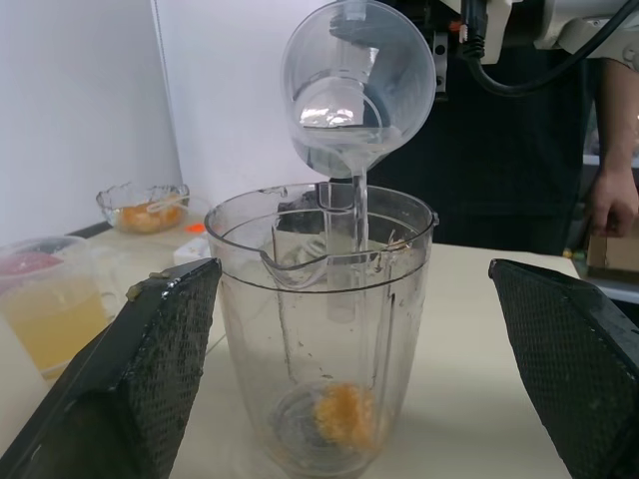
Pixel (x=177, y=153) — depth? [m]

1.04 m

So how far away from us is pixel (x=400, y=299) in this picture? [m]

0.20 m

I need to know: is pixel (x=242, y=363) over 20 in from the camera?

no

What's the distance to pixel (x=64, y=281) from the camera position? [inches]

14 in

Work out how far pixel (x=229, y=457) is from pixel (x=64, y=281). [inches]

9 in

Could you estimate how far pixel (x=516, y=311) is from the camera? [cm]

9 cm

